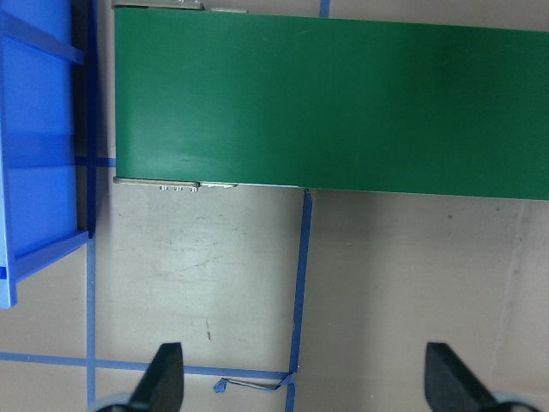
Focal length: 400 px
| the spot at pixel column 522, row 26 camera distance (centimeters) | 41.4 |
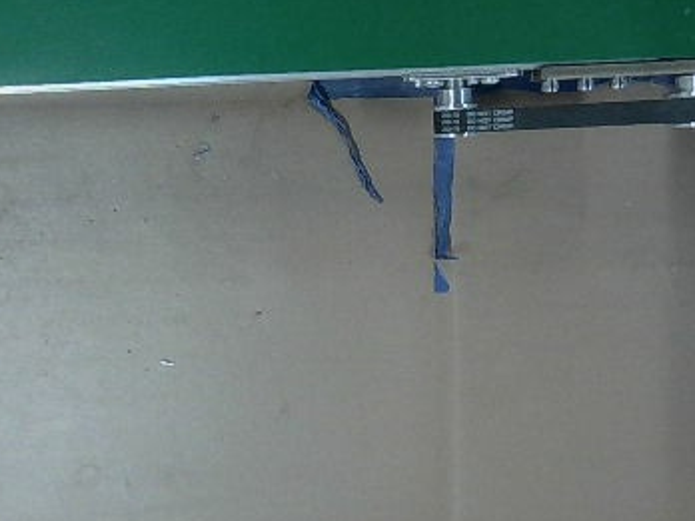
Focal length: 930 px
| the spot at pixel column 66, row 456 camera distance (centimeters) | 48.0 |
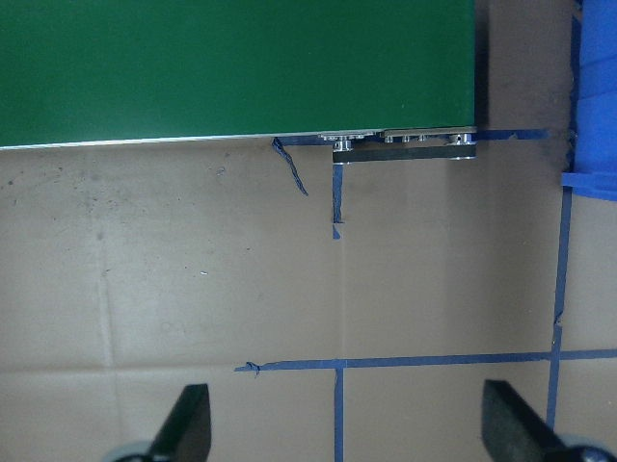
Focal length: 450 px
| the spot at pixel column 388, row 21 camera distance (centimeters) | 36.8 |
